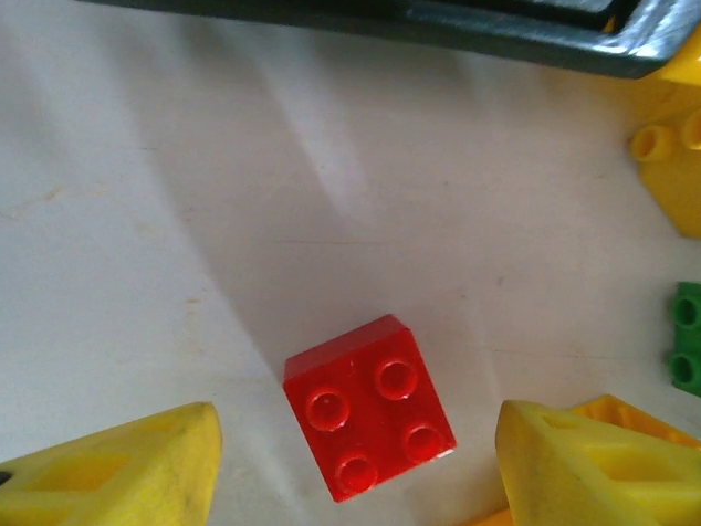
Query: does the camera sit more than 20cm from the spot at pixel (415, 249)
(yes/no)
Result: no
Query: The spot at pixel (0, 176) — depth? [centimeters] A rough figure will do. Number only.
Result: 10
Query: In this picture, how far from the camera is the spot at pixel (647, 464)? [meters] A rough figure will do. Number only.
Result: 0.07
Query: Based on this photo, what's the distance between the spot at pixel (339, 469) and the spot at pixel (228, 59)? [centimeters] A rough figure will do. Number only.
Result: 10
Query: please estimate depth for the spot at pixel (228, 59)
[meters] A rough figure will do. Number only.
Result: 0.11
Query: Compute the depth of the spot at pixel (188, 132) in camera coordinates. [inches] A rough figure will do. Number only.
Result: 4
